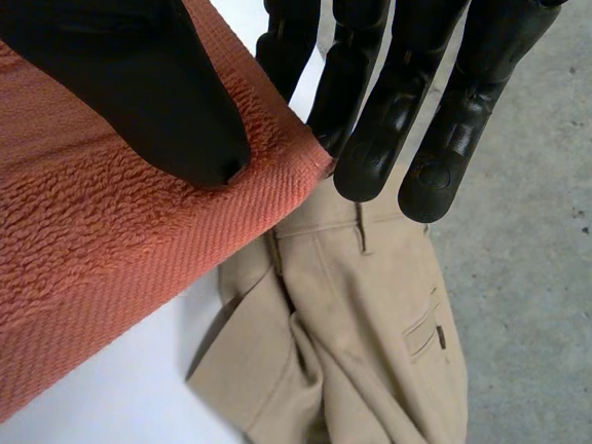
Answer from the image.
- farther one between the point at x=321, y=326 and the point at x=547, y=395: The point at x=547, y=395
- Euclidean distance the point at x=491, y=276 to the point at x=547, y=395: 21 centimetres
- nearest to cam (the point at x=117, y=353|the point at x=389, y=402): The point at x=117, y=353
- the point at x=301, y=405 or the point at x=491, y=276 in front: The point at x=301, y=405
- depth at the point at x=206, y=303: 20 centimetres
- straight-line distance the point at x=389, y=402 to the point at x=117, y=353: 12 centimetres
